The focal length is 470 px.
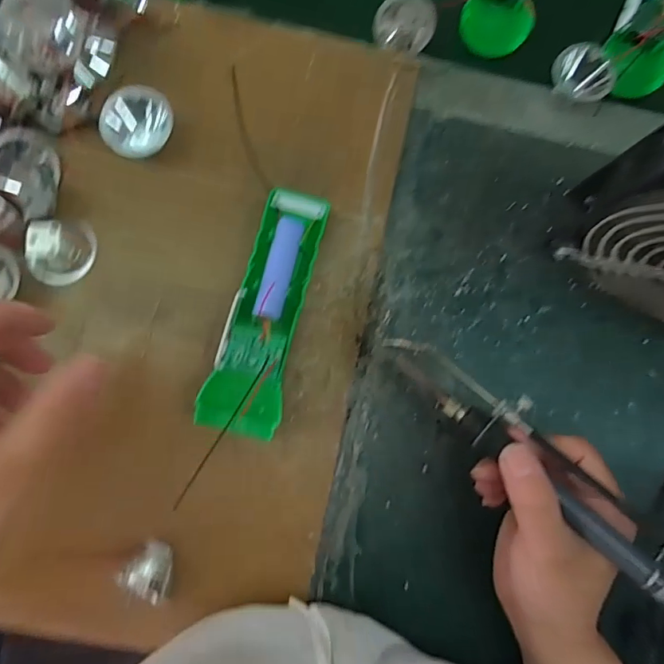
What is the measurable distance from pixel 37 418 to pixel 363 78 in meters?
0.294

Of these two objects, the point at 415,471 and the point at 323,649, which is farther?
the point at 415,471

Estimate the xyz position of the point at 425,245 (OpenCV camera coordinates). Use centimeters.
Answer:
(6.7, -6.3, 33.3)

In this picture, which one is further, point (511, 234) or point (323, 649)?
point (511, 234)

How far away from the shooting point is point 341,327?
320mm

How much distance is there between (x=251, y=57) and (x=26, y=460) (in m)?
0.291

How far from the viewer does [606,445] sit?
331 mm

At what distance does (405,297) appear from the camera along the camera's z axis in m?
0.331

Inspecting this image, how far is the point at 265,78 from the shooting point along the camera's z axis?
12.74 inches

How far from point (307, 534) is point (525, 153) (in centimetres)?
30.7

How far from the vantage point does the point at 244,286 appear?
0.296 meters

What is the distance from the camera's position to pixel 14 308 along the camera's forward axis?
7.85 inches

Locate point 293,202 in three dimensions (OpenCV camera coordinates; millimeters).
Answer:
(-26, -88, 311)

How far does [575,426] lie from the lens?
1.075 ft

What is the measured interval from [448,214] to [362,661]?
0.276 m

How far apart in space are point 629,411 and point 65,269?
0.396 metres

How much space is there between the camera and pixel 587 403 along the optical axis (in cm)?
33.5

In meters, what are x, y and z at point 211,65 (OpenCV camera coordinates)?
(-0.087, -0.192, 0.323)

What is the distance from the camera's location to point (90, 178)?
1.020 ft

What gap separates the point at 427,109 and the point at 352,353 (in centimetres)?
18.8

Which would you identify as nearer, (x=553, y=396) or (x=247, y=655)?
(x=247, y=655)
